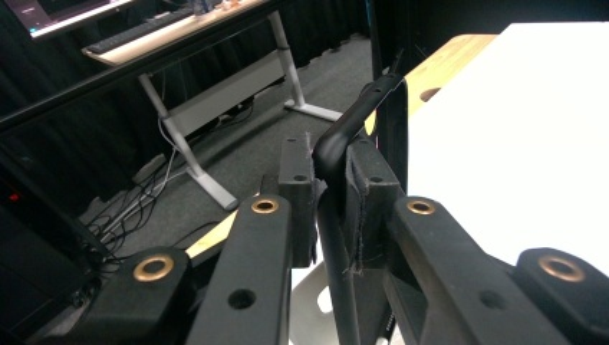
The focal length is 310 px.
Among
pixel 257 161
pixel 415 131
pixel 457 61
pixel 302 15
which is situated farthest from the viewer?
pixel 302 15

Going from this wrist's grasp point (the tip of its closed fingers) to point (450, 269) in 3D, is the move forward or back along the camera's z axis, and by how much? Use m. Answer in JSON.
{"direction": "back", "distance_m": 0.054}

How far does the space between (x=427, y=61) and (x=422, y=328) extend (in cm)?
61.2

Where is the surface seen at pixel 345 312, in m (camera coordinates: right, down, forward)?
(0.017, 0.056, 0.125)

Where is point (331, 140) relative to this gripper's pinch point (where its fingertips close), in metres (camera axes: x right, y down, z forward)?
(-0.001, -0.013, -0.009)

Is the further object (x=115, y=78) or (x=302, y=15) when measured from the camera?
(x=302, y=15)

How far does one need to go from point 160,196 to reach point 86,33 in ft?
2.75

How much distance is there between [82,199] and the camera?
5.571ft

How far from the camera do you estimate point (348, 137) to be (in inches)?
4.09

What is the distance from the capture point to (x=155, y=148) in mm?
1918

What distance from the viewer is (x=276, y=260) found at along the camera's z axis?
6.0 centimetres

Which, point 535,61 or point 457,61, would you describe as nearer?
point 535,61

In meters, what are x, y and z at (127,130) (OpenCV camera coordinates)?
(-1.011, -0.244, 1.769)

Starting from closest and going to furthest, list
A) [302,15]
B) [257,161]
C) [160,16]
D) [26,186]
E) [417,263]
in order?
1. [417,263]
2. [26,186]
3. [160,16]
4. [257,161]
5. [302,15]

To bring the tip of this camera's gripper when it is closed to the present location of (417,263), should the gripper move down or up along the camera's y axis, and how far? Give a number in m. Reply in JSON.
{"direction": "down", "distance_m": 0.017}

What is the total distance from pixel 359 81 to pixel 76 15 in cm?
150.4

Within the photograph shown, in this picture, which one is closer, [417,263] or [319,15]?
[417,263]

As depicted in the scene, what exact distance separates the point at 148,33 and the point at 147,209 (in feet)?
2.90

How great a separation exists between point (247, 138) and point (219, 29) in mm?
971

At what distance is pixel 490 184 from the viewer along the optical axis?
0.30 metres

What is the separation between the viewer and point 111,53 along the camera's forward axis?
40.71 inches

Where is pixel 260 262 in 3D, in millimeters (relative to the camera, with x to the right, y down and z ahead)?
(-8, 17, 60)

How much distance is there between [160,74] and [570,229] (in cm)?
176.8

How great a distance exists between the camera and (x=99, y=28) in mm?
1310

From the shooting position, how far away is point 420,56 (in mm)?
1541

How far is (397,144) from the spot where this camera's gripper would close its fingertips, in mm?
39

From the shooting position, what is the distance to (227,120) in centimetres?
212.1
